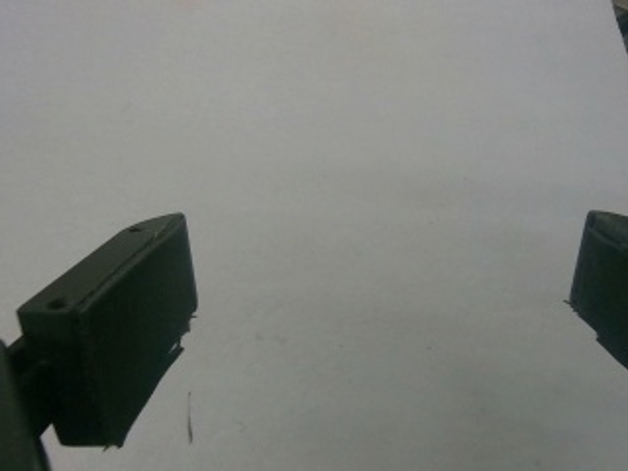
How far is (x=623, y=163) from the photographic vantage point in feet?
0.546

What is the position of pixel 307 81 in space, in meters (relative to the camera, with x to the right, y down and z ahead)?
(-0.003, -0.078, 0.218)

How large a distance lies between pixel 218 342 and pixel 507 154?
138 mm

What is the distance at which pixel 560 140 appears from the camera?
0.177 metres

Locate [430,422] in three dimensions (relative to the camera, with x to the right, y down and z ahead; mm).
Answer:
(35, 56, 124)

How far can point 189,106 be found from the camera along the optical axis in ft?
0.712

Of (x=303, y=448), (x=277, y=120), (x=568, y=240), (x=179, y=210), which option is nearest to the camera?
(x=303, y=448)

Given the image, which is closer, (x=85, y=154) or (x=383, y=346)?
(x=383, y=346)

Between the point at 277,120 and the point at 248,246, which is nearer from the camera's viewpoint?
the point at 248,246

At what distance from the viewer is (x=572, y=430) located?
0.117m

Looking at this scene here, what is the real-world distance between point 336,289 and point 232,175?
0.235 feet

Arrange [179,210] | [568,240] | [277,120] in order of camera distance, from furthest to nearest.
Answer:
[277,120], [179,210], [568,240]

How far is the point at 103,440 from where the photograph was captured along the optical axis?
0.072 m

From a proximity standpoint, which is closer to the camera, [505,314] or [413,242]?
[505,314]

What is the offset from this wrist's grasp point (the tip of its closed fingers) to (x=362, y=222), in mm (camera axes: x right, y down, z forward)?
(0, -11, 55)

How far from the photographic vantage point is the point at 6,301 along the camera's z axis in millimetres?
166

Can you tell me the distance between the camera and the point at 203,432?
0.131 metres

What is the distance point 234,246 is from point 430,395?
0.089 meters

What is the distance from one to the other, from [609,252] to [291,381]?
0.319 feet

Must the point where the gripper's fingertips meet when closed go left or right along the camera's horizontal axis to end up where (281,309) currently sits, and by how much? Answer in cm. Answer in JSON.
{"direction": "left", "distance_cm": 3.0}

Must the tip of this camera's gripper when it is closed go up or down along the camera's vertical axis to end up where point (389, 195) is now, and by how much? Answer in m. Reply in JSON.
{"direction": "up", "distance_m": 0.023}

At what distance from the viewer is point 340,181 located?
179 millimetres

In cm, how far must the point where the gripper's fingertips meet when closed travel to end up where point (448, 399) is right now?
5.1

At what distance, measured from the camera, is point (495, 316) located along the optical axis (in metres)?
0.139

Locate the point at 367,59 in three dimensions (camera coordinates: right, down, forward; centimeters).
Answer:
(2.9, -9.2, 22.2)

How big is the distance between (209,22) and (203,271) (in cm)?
17.1

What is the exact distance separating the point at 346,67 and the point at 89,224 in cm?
14.1
